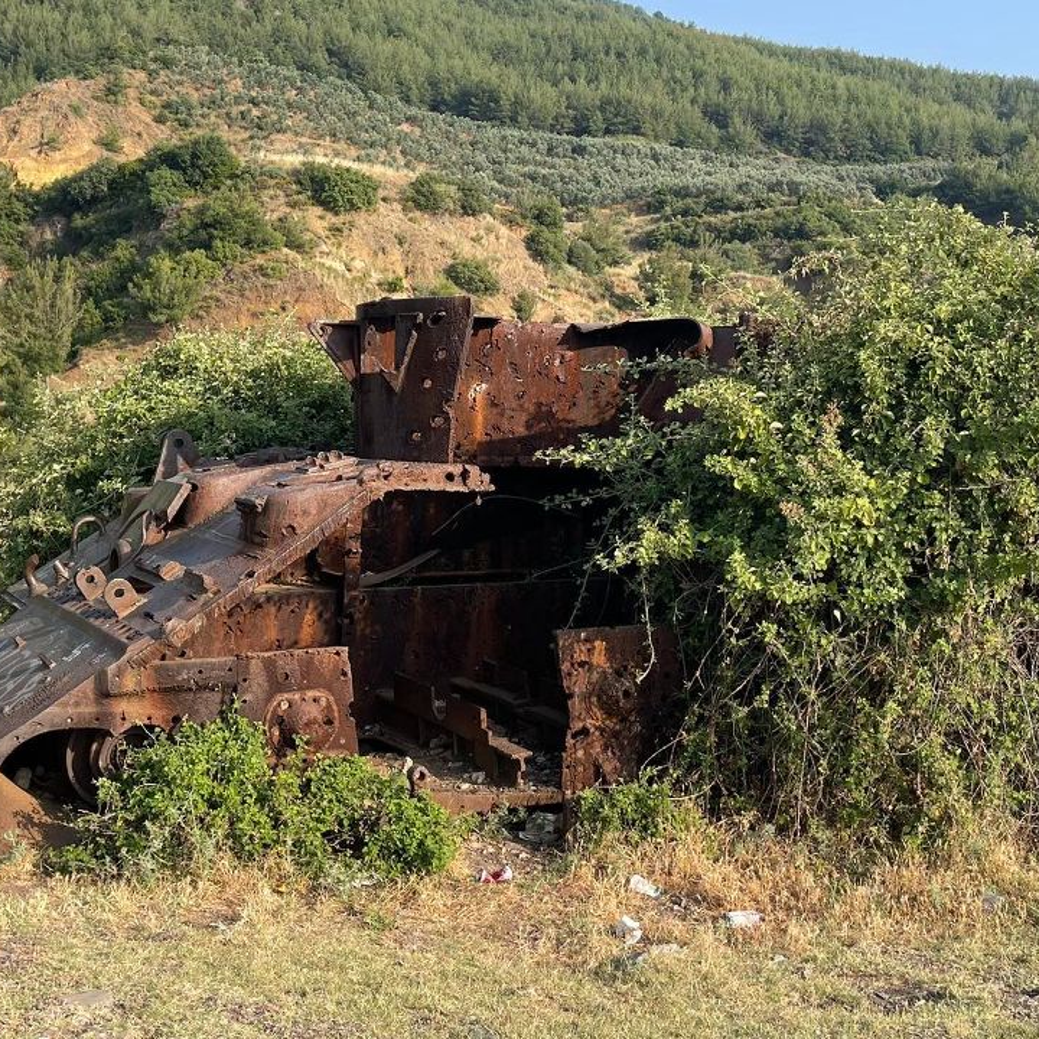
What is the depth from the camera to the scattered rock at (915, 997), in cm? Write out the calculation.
Opposite edges: (873, 1002), (949, 991)
Actual size parallel to the image plane ≈ 28.0 cm
Apparent size = √((949 - 873)² + (1002 - 991)²) = 77 px
Focal length ≈ 1460 px
Distance = focal length × actual size / apparent size = 1460 × 28.0 / 77 = 530.9 cm
